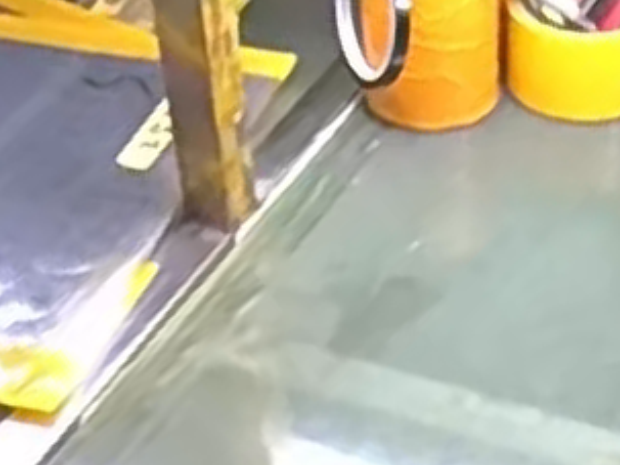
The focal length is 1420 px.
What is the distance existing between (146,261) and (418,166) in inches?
7.27

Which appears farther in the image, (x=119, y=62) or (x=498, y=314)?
(x=119, y=62)

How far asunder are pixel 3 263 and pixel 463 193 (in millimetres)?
277

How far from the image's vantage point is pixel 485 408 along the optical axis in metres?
0.670

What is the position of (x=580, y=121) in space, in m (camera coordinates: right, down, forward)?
(0.164, -0.067, 0.852)

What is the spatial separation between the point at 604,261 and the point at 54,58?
37.3 centimetres

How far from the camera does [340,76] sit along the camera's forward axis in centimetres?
88.7

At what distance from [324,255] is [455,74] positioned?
0.484ft

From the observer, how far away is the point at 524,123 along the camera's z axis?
0.859 m

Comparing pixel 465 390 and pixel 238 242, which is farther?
pixel 238 242

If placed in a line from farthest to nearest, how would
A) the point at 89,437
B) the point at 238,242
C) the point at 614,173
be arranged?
the point at 614,173 → the point at 238,242 → the point at 89,437

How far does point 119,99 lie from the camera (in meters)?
0.862

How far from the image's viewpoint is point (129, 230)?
2.498 ft

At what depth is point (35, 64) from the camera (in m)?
0.902

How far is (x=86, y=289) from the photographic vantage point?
73.3 cm

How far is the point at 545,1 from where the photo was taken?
86.9 cm

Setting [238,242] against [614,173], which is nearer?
[238,242]

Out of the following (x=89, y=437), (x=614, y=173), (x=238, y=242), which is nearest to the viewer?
(x=89, y=437)

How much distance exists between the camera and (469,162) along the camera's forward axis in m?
0.861

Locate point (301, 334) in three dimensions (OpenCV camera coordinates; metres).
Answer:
(-0.004, 0.051, 0.719)

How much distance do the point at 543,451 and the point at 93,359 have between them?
0.223m

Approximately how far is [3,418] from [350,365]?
0.542ft

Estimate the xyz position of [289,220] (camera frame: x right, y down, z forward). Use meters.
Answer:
(-0.011, -0.007, 0.786)
